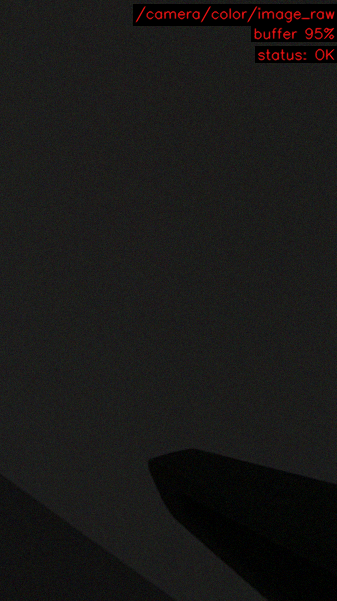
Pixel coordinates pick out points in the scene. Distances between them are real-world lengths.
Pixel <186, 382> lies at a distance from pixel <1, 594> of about 442 millimeters.
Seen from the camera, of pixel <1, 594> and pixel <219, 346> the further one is pixel <1, 594>.
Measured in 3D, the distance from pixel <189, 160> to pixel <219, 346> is 103 millimeters.
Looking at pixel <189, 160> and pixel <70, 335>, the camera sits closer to pixel <189, 160>.
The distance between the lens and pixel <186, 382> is 414 millimeters.
